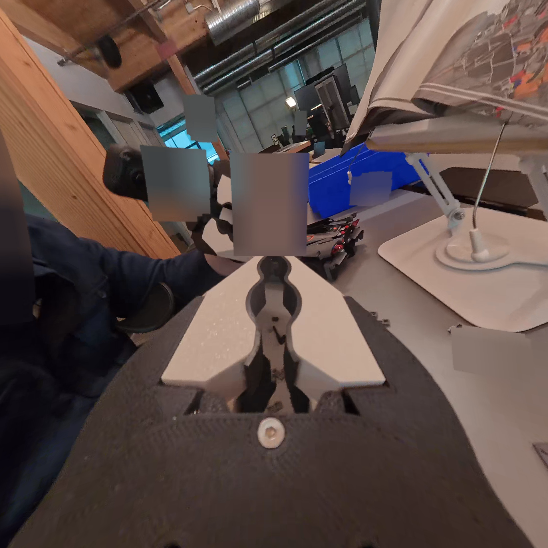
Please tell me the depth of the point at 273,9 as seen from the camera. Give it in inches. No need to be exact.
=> 146 in
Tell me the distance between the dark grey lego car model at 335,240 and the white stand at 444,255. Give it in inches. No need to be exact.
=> 6 in
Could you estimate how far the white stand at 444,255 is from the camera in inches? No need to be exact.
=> 12 in
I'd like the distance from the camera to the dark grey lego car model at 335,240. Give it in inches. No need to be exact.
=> 14 in
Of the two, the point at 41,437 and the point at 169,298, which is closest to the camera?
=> the point at 41,437
